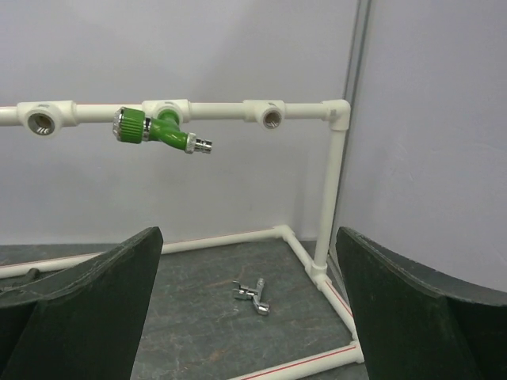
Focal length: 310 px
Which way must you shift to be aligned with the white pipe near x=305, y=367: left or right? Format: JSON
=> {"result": "right"}
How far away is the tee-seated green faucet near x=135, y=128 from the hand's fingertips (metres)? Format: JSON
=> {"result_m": 0.227}
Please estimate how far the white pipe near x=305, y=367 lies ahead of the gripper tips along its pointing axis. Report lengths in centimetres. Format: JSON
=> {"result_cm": 1.9}
